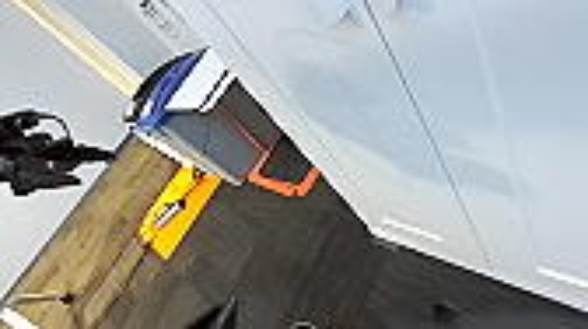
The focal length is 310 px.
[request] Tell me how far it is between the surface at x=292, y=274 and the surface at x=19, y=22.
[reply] roughly 2.09 metres
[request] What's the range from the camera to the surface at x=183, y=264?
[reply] roughly 1.73 metres
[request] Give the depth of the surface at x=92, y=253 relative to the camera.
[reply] roughly 2.48 metres
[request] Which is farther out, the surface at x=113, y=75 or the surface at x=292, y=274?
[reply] the surface at x=113, y=75
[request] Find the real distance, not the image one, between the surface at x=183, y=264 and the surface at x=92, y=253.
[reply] roughly 1.27 metres
